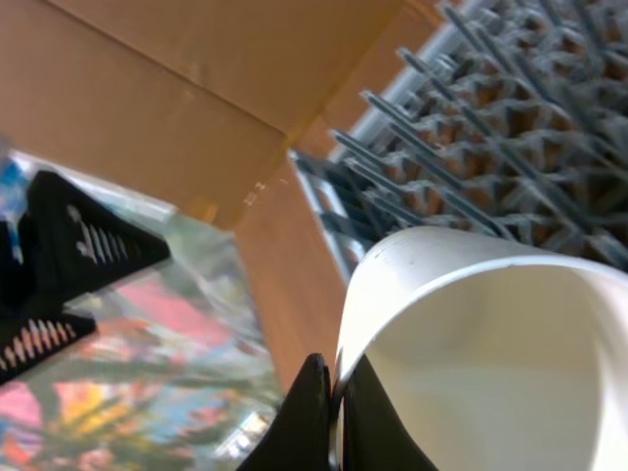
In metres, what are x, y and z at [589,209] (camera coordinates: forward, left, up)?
(0.316, -0.211, 0.020)

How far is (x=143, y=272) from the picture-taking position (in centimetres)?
23.5

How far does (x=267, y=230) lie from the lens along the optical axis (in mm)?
674

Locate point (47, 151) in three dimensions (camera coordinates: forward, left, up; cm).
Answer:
(59.5, 36.7, 11.7)

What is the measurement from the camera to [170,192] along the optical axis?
0.699 meters

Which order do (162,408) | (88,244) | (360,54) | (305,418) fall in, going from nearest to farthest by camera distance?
(305,418), (88,244), (360,54), (162,408)

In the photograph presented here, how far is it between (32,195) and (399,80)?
0.411 metres

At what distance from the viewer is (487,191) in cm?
38.1

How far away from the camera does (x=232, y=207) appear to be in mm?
754

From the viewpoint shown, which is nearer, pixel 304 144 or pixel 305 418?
pixel 305 418

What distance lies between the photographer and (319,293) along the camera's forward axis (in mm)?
538

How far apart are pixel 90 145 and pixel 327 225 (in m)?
0.400

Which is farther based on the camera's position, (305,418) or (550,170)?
(550,170)

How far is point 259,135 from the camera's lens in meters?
0.677

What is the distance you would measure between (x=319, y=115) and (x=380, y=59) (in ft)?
0.415

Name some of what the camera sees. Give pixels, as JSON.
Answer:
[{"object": "small white cup", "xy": [529, 366]}]

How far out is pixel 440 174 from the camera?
15.52 inches

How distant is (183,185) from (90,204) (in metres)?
0.491
